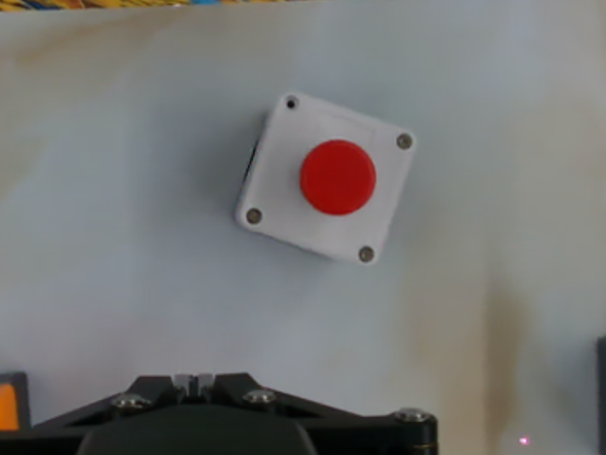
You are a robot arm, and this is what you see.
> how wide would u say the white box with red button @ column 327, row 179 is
7.4 cm
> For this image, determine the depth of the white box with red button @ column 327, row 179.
34.3 cm
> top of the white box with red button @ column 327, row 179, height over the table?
9.4 cm
